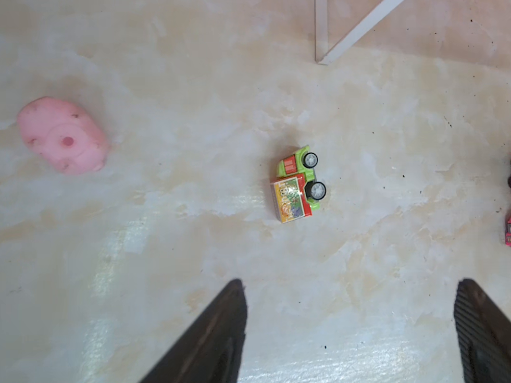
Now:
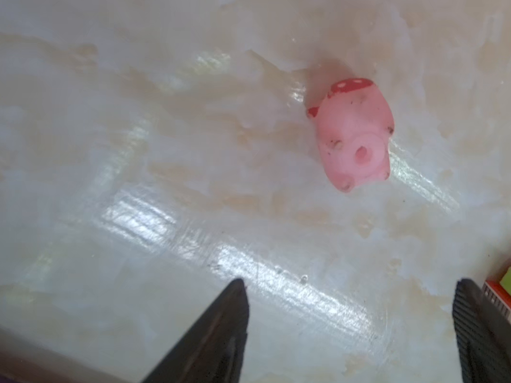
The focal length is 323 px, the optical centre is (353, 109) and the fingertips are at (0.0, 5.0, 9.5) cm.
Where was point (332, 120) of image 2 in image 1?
[25, 130]
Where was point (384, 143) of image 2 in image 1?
[82, 128]
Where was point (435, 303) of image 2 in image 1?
[237, 219]
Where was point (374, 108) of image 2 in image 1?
[52, 108]
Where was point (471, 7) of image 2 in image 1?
[132, 24]
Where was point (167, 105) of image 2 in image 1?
out of view
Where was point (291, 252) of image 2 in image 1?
[80, 246]
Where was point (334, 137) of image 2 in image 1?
[29, 138]
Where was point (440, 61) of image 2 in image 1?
[128, 65]
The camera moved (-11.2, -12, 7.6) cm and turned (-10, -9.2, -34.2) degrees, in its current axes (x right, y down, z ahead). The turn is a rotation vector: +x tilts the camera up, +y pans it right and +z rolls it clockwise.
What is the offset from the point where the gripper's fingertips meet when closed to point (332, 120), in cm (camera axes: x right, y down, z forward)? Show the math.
In image 1: (25, 130)
Lens distortion: small
With the camera's turn undone = (25, 130) rotated by (10, 9.2, 34.2) degrees = (156, -82)
Shift in y = -82 - 120 = -202 px
Pixels from centre = -82 - 109 = -191 px
Depth = (focal length × move down - pixels from centre × move ahead) / shift = (323 × (-12) - (-191) × 7.6) / (-202) = (-3876 - (-1451.6)) / (-202) = -2424.4 / (-202) = 12.0 cm
Right of the camera = (x - centre x) × depth / focal length = (332 - 353) × 12.0 / 323 = -0.8 cm
Down from the camera = (y - centre y) × depth / focal length = (120 - 109) × 12.0 / 323 = 0.4 cm
From the fingertips = (right, down, depth) - fingertips = (-0.8, 0.4, 12.0) - (0.0, 5.0, 9.5) = (-0.8, -4.6, 2.5) cm
If I closed now, would that point be between the fingertips? no
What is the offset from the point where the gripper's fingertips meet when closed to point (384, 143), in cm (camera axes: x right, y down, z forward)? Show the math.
In image 1: (82, 128)
Lens distortion: small
With the camera's turn undone = (82, 128) rotated by (10, 9.2, 34.2) degrees = (197, -56)
Shift in y = -56 - 143 = -199 px
Pixels from centre = -56 - 109 = -165 px
Depth = (focal length × move down - pixels from centre × move ahead) / shift = (323 × (-12) - (-165) × 7.6) / (-199) = (-3876 - (-1254)) / (-199) = -2622 / (-199) = 13.2 cm
Right of the camera = (x - centre x) × depth / focal length = (384 - 353) × 13.2 / 323 = 1.3 cm
Down from the camera = (y - centre y) × depth / focal length = (143 - 109) × 13.2 / 323 = 1.4 cm
From the fingertips = (right, down, depth) - fingertips = (1.3, 1.4, 13.2) - (0.0, 5.0, 9.5) = (1.3, -3.6, 3.7) cm
If I closed now, would that point be between the fingertips? no
